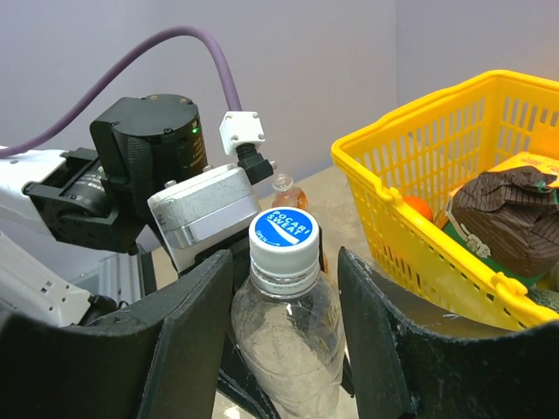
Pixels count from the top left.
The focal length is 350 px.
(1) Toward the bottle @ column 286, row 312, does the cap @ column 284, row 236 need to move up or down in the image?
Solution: down
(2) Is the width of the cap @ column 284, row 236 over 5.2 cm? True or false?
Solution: false
